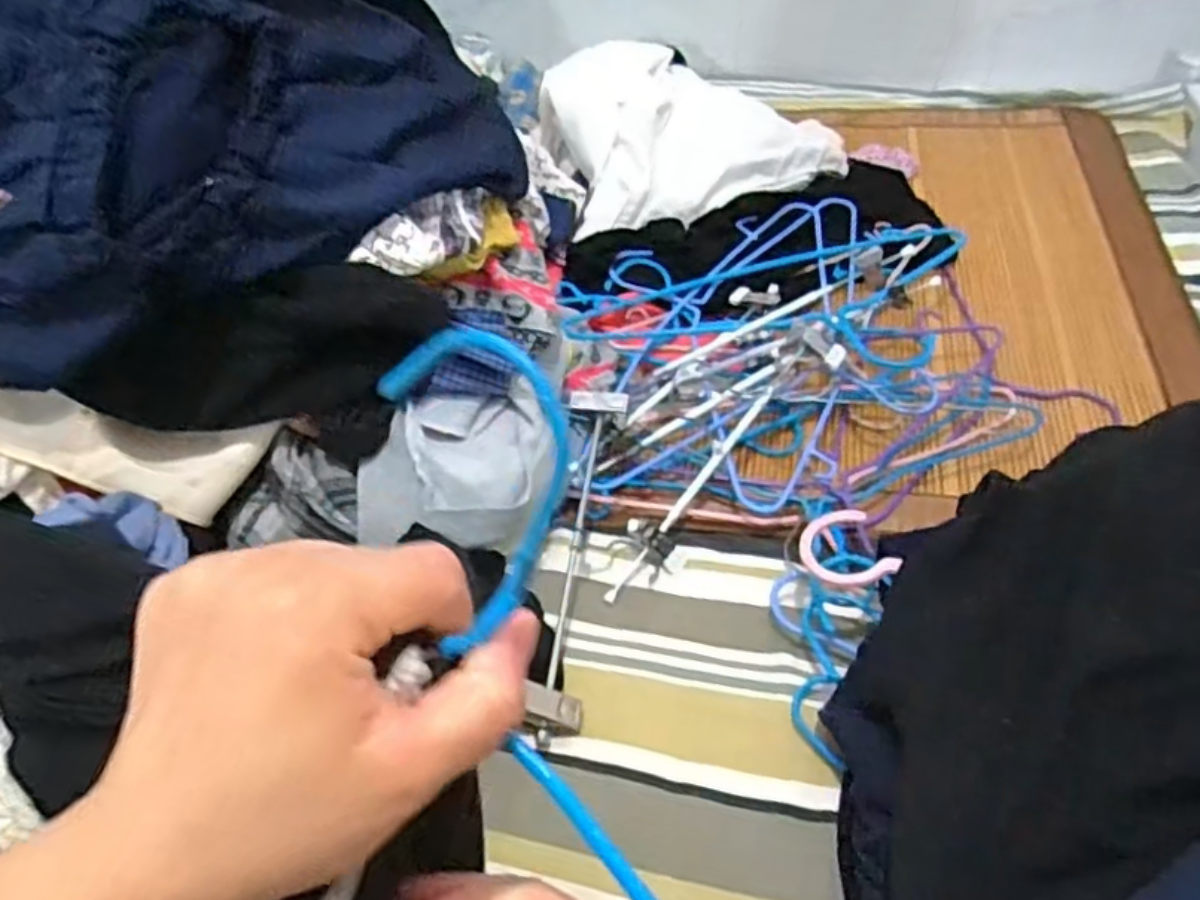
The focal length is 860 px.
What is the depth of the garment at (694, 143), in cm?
96.5
